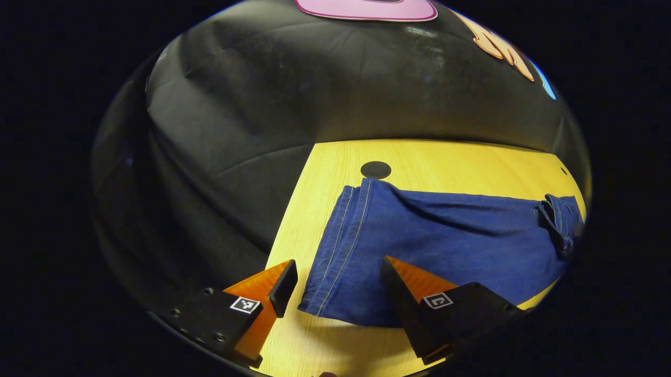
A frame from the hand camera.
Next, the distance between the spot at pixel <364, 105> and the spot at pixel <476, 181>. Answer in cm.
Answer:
Approx. 27.5 centimetres.
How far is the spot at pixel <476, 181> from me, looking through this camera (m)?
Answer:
Approx. 0.240 metres.
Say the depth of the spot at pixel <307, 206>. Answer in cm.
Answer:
Approx. 25.1 centimetres.
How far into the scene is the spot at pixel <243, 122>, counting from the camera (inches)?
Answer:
Approx. 11.9 inches.
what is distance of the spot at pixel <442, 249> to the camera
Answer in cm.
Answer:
Approx. 14.8 centimetres.
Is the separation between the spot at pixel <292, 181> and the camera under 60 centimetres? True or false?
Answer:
True.
